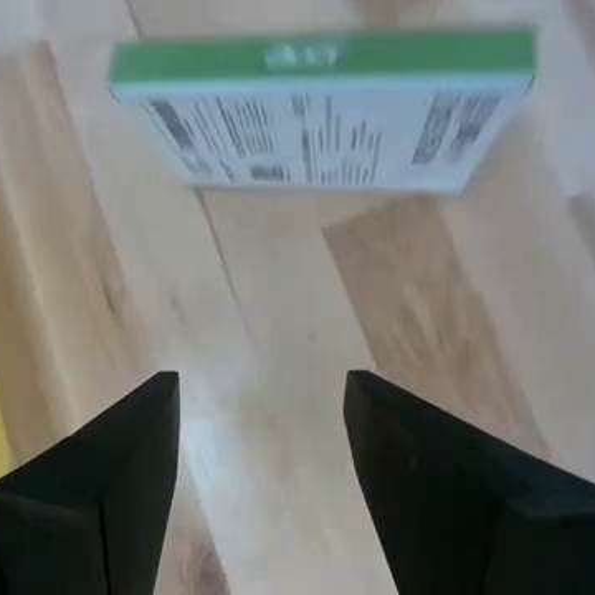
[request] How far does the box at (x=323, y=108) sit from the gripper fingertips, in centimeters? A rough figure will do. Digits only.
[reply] 9
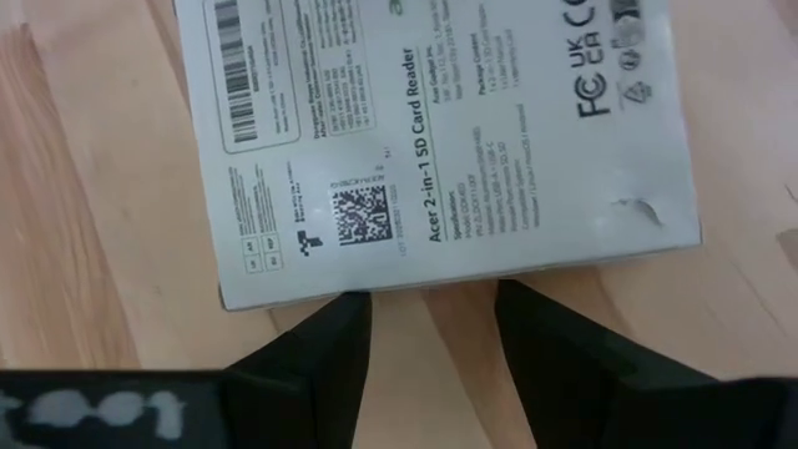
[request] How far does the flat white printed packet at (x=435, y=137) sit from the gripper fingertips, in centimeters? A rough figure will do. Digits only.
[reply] 4
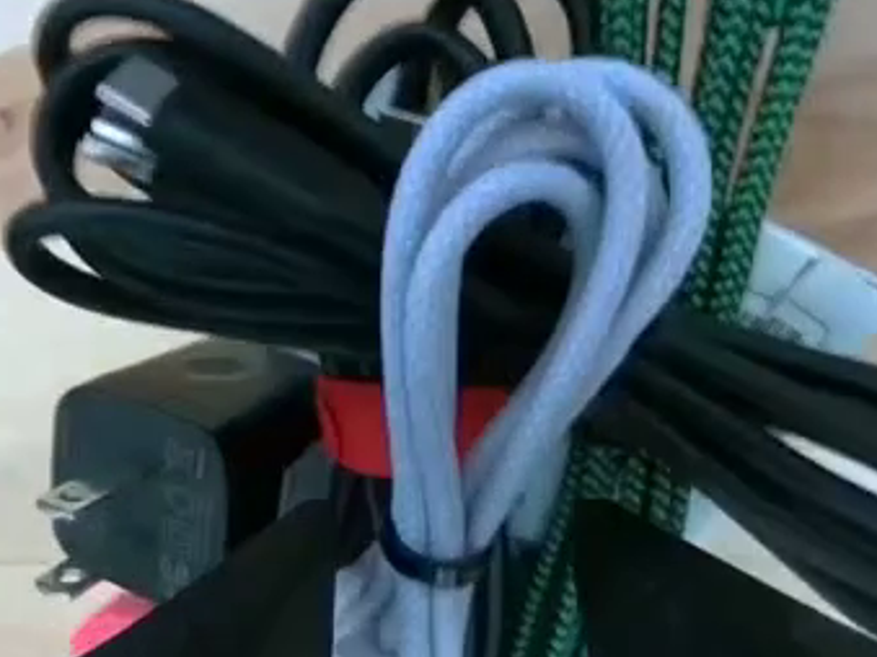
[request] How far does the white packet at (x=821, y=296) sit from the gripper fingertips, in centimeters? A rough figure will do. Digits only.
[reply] 6
